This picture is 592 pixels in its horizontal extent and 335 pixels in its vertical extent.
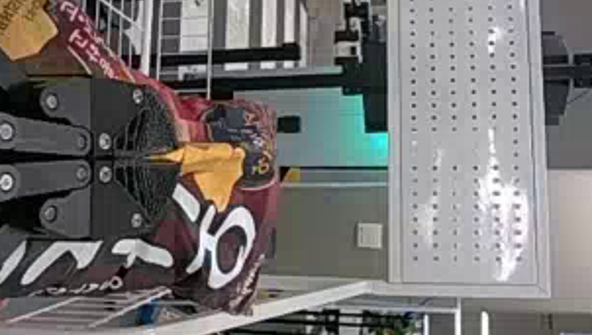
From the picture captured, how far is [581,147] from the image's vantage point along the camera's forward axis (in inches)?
91.35

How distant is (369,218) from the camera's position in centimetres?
194.8

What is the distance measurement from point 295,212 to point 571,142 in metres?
1.655

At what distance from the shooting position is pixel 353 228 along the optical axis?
6.448 ft

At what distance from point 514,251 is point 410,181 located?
0.151m

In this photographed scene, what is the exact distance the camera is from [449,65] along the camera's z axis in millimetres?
542

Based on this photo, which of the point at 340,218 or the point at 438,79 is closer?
the point at 438,79

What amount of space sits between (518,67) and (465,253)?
0.812 ft

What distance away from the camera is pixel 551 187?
5.668ft

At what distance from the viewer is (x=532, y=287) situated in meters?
0.499

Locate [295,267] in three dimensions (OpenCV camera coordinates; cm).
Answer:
(-0.1, 47.8, 204.7)

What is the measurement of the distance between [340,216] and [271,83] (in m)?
0.836

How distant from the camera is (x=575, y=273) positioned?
1.679 metres

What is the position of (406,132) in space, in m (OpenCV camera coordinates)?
(0.145, -0.046, 0.544)

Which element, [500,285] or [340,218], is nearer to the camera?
[500,285]

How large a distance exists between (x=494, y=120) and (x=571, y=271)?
60.45 inches

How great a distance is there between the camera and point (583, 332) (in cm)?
225.5

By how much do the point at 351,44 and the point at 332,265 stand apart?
19.857 ft

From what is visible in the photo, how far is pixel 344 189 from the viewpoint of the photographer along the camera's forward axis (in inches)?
78.86

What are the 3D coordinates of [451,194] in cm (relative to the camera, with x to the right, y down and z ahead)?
(19.7, 3.5, 52.5)

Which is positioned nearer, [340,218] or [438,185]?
[438,185]
